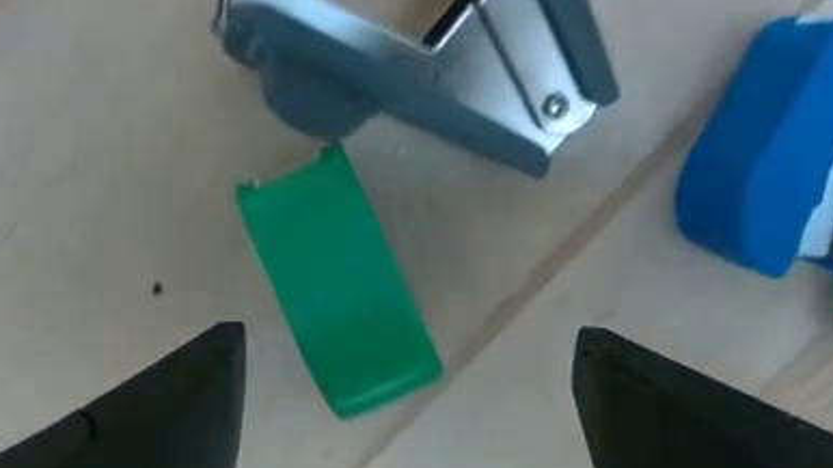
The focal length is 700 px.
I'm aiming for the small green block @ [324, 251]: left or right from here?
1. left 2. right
1. left
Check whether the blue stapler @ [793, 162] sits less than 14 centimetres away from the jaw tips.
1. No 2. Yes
2. Yes
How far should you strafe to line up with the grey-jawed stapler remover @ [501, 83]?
Right by 1.1 centimetres
